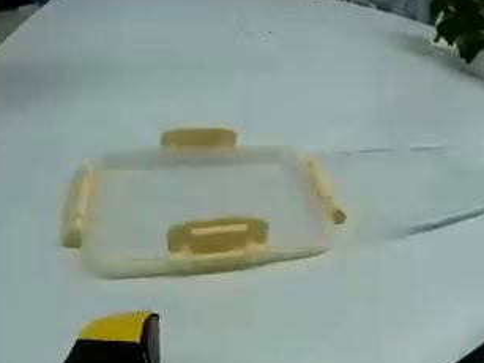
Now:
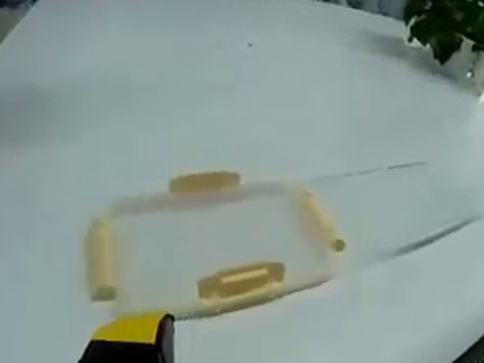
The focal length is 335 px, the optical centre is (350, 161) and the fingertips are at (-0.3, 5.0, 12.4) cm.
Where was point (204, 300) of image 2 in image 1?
[174, 254]
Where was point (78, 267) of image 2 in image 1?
[56, 213]
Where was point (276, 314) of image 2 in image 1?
[262, 283]
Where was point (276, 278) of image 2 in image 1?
[257, 238]
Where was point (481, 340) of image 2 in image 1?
out of view
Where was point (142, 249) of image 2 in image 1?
[123, 201]
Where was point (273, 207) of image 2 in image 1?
[271, 173]
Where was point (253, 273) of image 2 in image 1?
[228, 228]
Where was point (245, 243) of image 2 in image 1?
[233, 204]
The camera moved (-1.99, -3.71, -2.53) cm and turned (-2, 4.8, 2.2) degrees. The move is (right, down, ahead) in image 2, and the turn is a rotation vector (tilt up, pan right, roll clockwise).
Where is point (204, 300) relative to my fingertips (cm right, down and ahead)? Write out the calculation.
Match in image 1: (174, 254)
Lens distortion: large, but it has little effect on this depth
Corrected for the turn = (174, 254) rotated by (2, -4.8, -2.2) degrees = (142, 253)
Disparity in x = 142 - 204 = -62 px
Pixels from centre = 142 - 350 = -208 px
Depth = (focal length * move right - pixels from centre * move ahead) / disparity = (335 * (-1.99) - (-208) * (-2.53)) / (-62) = (-666.65 - 526.24) / (-62) = -1192.89 / (-62) = 19.2 cm
Right of the camera: about -9.6 cm
Down from the camera: about 9.1 cm
Offset = (right, down, depth) - fingertips = (-9.6, 9.1, 19.2) - (-0.3, 5.0, 12.4) = (-9.3, 4.1, 6.8) cm
Would the fingertips close on that exact spot? no
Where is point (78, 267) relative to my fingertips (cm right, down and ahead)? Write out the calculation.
Match in image 1: (56, 213)
Lens distortion: too large to triangulate
Depth: about 17.1 cm
Right of the camera: about -19.5 cm
Down from the camera: about 7.5 cm
Offset = (right, down, depth) - fingertips = (-19.5, 7.5, 17.1) - (-0.3, 5.0, 12.4) = (-19.2, 2.5, 4.7) cm
Would the fingertips close on that exact spot? no
